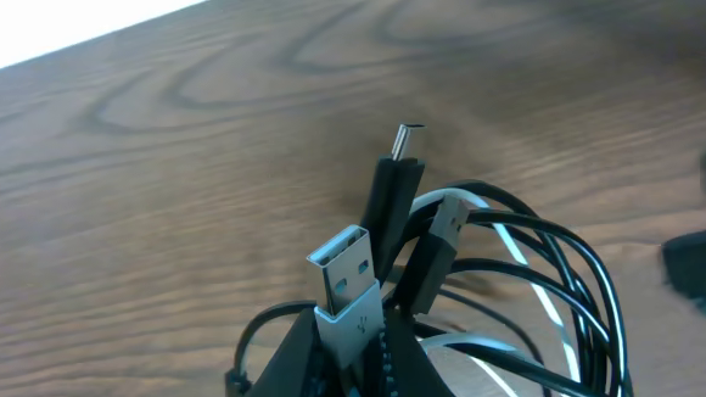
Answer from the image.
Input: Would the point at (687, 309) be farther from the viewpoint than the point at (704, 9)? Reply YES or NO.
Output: NO
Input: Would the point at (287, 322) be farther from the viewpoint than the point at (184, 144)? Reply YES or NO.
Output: NO
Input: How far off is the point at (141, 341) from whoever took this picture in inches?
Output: Roughly 12.1 inches from the viewpoint.
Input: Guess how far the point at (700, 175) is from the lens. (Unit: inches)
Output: The camera is 11.2 inches from the point at (700, 175).
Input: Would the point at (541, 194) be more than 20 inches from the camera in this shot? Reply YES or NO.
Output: NO
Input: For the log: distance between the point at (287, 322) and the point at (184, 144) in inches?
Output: Approximately 7.2 inches.
